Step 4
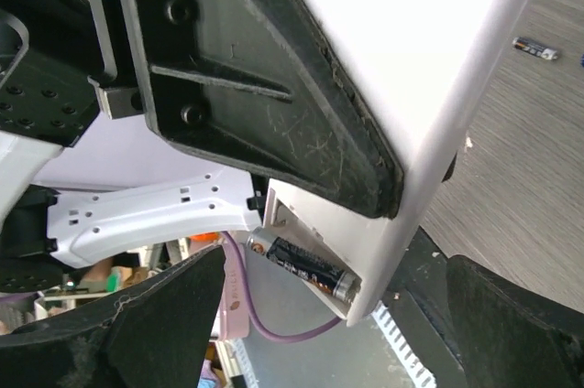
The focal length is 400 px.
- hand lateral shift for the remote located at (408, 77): 1.8 cm right
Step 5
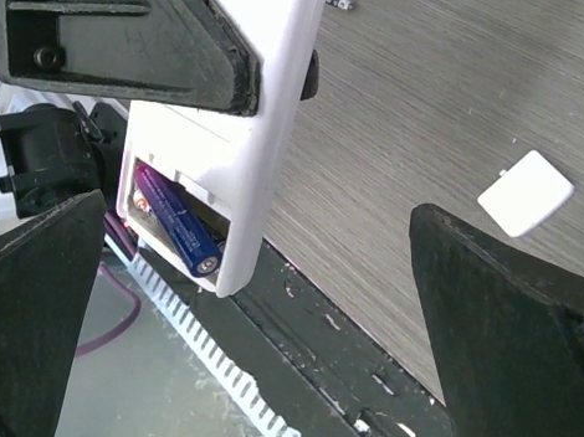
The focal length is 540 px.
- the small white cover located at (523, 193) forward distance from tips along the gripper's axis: 11.3 cm
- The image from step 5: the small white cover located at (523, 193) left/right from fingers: 16.6 cm right
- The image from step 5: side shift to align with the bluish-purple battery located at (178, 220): 2.3 cm left
